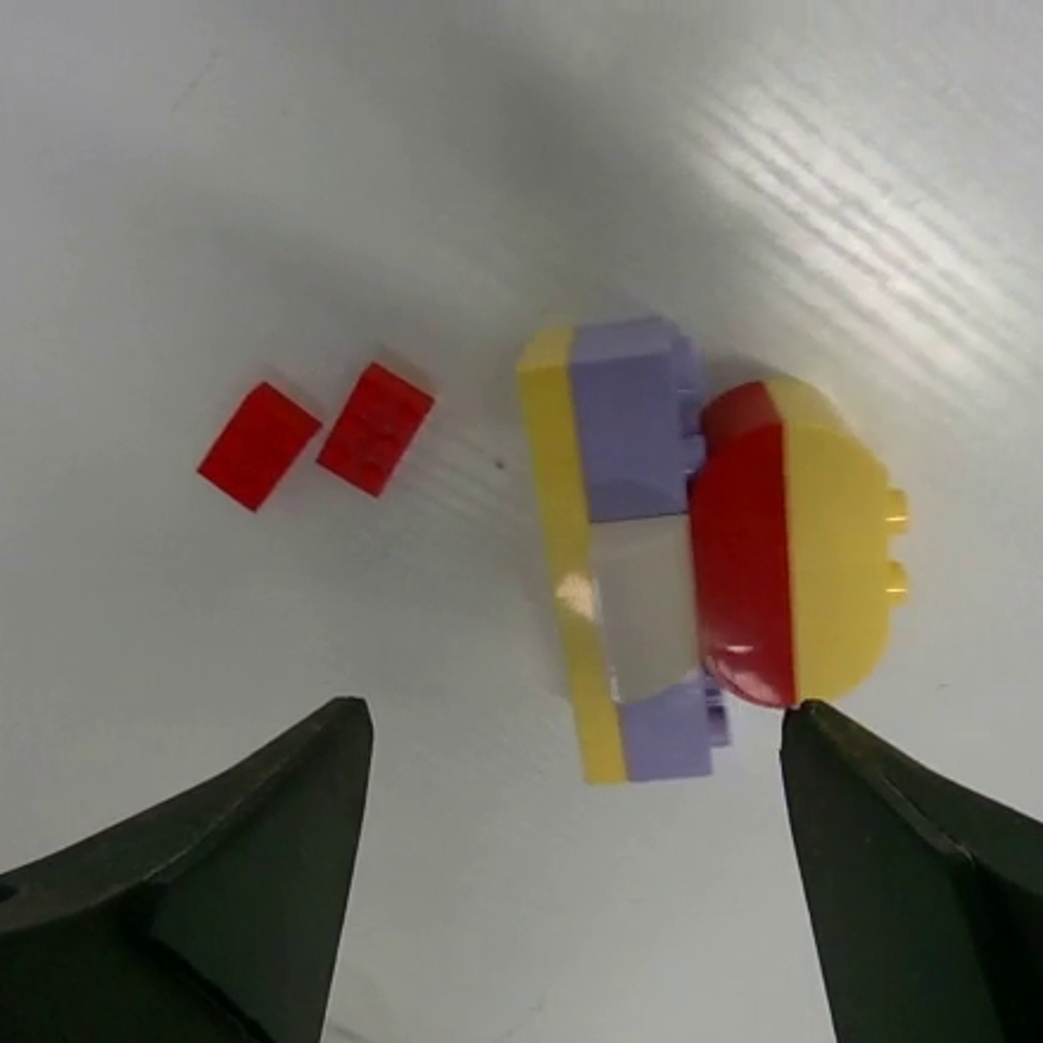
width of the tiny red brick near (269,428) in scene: 15 mm.
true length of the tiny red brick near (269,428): 25 mm.
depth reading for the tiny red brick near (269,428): 201 mm.
